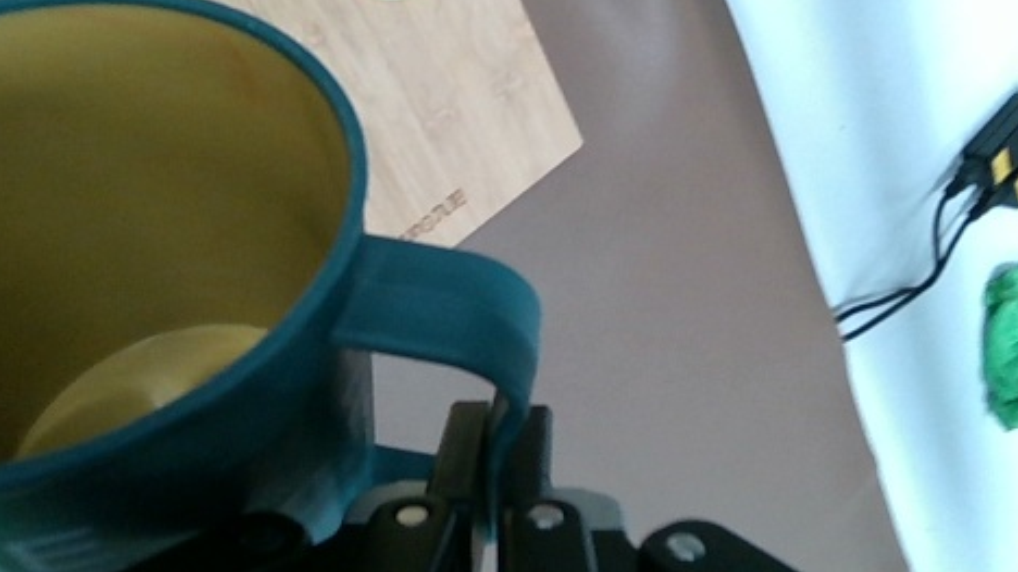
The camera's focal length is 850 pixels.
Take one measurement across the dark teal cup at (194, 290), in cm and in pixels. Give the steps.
Actual span ≈ 7.9 cm
Endpoints: (194, 1), (194, 529)
Span in the image = 529 - 1 = 528 px
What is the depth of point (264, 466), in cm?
11.5
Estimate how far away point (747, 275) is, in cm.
66.6
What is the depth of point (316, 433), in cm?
12.4
